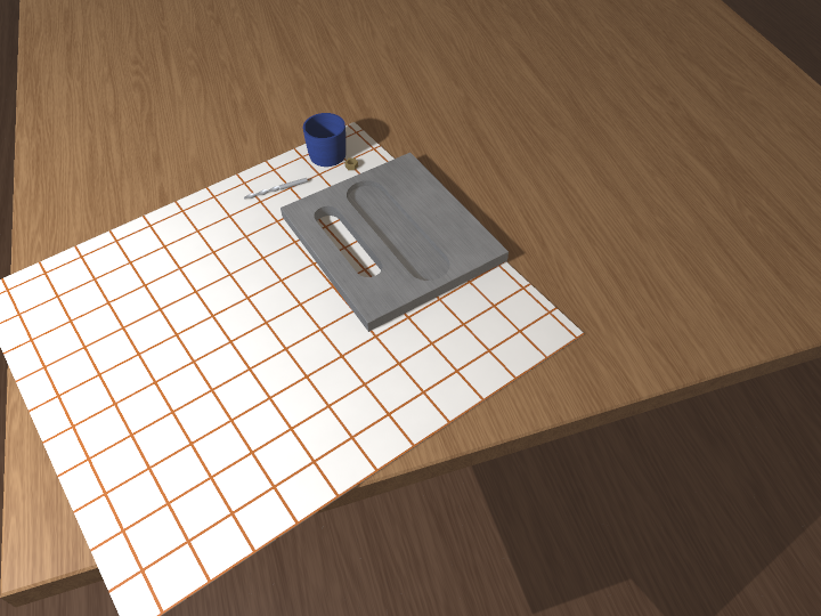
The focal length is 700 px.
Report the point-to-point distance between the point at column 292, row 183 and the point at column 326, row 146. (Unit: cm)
5.4
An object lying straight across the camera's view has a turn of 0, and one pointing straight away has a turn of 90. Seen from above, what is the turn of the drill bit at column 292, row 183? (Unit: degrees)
23
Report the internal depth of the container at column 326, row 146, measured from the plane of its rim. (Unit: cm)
3.5
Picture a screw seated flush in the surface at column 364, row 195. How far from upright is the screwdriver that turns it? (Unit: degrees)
0
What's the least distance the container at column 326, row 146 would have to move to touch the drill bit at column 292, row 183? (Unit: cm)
2.6
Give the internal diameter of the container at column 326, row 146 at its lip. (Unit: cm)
4.1
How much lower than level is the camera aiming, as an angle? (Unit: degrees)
52
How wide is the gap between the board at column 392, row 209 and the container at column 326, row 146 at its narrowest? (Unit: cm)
3.9
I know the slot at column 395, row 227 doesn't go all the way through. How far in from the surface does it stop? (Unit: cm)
0.7
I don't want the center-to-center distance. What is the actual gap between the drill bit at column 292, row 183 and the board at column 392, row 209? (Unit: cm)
3.1
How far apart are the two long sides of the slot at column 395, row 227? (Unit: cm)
4.1
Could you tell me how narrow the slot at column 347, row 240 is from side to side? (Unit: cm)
2.6
